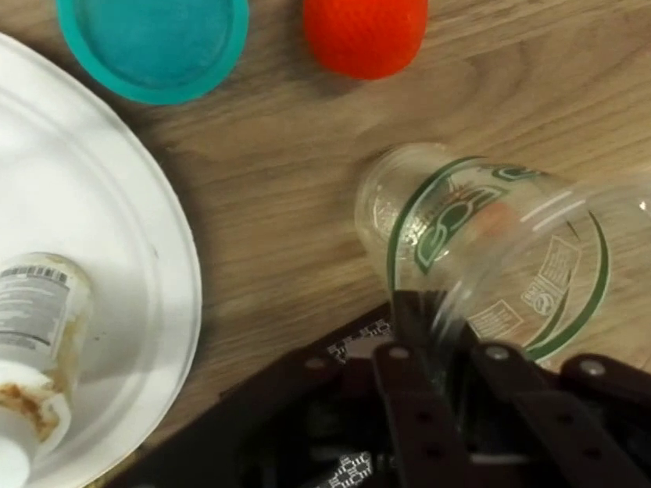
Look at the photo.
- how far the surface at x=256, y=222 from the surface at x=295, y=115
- about 4.9 cm
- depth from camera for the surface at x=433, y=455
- about 8.8 cm
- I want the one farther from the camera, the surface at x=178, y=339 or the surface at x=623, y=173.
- the surface at x=623, y=173
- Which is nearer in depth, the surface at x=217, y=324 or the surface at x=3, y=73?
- the surface at x=3, y=73
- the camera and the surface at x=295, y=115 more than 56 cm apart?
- no
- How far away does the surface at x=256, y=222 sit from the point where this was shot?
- about 24.9 cm
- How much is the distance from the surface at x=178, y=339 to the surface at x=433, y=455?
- about 17.1 cm
